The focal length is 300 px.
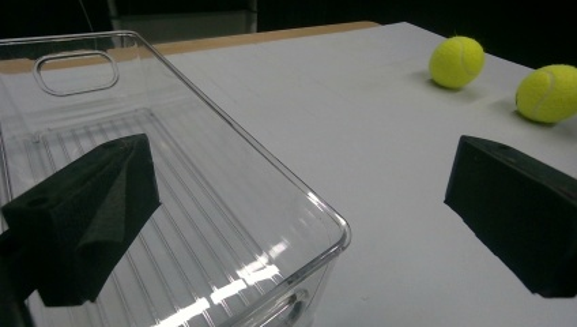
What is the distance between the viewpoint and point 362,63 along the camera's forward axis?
0.460 metres

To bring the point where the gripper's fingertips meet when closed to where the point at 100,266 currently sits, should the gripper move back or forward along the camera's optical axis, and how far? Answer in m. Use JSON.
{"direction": "back", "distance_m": 0.044}

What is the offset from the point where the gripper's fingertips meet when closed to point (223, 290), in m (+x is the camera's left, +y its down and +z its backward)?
(0.041, 0.075, -0.055)

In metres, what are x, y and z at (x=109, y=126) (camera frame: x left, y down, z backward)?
(0.162, -0.034, -0.265)

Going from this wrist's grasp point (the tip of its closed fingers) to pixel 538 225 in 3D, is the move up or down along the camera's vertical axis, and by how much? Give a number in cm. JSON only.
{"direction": "down", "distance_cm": 1.8}

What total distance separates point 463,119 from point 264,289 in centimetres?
31.7

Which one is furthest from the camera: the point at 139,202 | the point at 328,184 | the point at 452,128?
the point at 452,128

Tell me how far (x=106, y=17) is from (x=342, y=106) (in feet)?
4.653

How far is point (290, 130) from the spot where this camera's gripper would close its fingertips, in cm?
18.9

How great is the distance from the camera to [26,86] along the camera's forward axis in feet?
0.795

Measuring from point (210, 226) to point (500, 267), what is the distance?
194mm

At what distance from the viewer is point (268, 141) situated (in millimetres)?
276

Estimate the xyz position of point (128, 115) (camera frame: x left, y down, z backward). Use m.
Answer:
(0.153, -0.047, -0.282)

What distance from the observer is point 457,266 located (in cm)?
19.2

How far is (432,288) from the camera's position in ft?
0.584

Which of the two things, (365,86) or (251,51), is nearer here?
(365,86)

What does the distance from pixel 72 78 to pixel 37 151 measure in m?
0.137

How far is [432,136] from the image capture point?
1.031 ft

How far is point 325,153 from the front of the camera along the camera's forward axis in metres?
0.272

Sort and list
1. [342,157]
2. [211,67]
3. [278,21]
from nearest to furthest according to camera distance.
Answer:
[342,157] < [211,67] < [278,21]

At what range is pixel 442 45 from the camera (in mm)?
389

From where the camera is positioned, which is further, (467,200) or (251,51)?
(251,51)

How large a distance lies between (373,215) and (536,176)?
158 millimetres

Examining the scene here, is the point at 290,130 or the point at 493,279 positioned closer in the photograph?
the point at 493,279

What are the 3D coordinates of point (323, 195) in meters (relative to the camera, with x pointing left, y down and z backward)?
(-0.027, 0.025, -0.229)

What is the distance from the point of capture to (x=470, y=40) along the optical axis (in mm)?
380

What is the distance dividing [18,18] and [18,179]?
4.893 feet
